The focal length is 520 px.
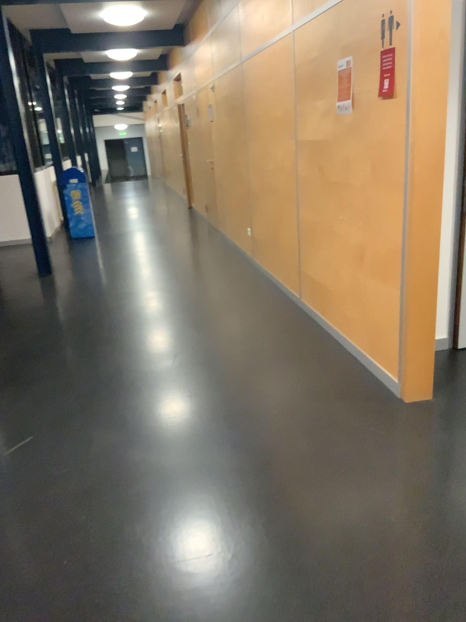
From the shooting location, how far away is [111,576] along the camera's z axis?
178 cm

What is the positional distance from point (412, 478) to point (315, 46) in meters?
2.56

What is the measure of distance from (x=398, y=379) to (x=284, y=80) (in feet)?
7.90

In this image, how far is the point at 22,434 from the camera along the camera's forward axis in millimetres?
2697

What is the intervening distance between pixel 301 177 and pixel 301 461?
7.25ft

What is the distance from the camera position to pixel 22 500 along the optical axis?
7.19ft

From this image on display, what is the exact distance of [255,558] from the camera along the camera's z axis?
71.0 inches

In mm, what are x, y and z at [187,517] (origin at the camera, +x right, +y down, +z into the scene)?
(-176, 831, 2023)

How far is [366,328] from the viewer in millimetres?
3061

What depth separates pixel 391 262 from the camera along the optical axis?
2.64 meters

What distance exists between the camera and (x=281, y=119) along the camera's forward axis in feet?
13.3

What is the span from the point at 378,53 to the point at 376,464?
6.26 ft

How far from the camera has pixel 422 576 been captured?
168 cm

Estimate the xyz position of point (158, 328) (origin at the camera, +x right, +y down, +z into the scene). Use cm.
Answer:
(-59, 19, 411)

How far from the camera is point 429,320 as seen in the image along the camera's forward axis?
8.47 feet

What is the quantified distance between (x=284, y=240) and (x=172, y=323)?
1175 millimetres

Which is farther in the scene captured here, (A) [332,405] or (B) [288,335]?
(B) [288,335]

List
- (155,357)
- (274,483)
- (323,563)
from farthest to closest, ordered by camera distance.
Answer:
1. (155,357)
2. (274,483)
3. (323,563)

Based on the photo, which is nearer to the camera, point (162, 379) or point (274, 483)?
point (274, 483)

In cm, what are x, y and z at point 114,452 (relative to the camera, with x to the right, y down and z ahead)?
(-57, 71, 249)

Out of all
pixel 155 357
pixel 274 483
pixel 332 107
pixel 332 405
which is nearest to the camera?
pixel 274 483

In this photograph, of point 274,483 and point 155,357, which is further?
point 155,357

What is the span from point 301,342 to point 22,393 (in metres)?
1.85
